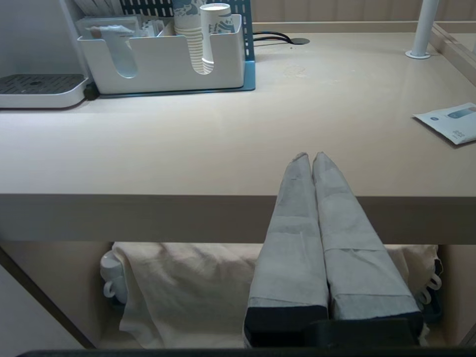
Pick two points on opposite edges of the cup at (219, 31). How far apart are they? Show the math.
Real size ≈ 5.4 cm
Opposite edges: (203, 33), (234, 31)
Apparent size = √((234 - 203)² + (33 - 31)²) = 31 px
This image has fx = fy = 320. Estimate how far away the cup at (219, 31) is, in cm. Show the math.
Distance = focal length × real size / apparent size = 320 × 5.4 / 31 = 55.7 cm
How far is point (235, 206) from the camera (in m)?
0.409
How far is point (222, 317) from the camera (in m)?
0.754
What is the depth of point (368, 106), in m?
0.566
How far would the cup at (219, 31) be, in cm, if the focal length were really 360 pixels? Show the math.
Distance = focal length × real size / apparent size = 360 × 5.4 / 31 = 62.7 cm
